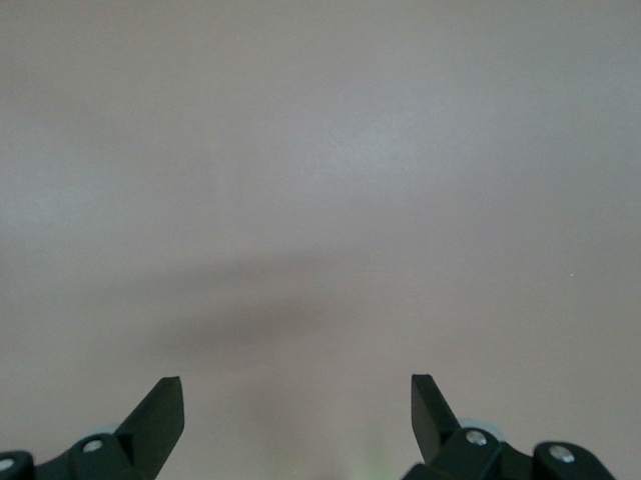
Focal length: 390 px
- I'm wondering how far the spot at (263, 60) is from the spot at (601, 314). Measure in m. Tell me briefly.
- Somewhere around 0.725 metres.
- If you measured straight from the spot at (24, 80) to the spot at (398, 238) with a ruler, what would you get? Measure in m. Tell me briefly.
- Just about 0.683 metres.
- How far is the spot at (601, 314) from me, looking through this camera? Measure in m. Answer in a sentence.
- I'd estimate 0.672 metres.
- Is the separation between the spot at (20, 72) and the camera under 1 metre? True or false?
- True.
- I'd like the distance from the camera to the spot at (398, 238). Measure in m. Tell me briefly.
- Roughly 0.664 metres.
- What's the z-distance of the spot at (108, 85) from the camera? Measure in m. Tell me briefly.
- Around 0.643 metres.
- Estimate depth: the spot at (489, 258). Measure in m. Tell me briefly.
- 0.664 metres.
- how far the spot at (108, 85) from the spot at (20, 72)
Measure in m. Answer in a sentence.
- It's about 0.148 metres.
